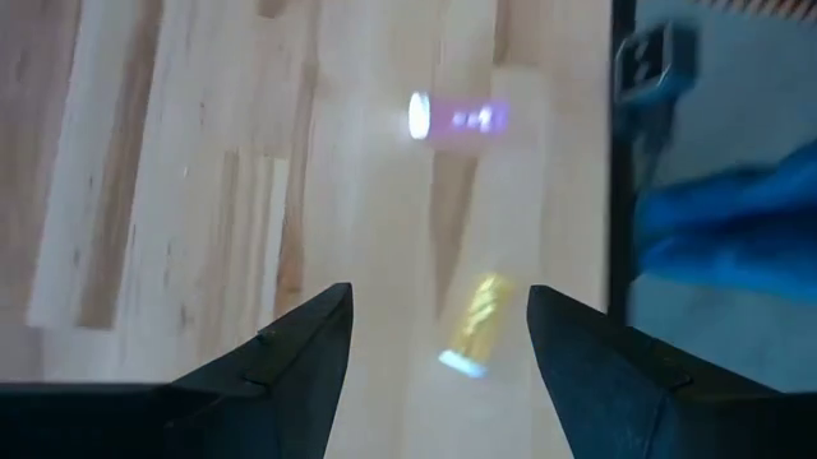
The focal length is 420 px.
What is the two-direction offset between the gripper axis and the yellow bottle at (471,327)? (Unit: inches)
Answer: 1.2 inches right, 4.0 inches down
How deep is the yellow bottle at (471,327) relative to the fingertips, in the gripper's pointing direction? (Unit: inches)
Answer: 5.8 inches
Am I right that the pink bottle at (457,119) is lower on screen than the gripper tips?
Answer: no
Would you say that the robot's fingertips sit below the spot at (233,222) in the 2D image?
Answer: yes
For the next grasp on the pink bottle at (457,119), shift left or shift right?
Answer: right
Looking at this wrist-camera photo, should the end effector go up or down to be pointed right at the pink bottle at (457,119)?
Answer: up
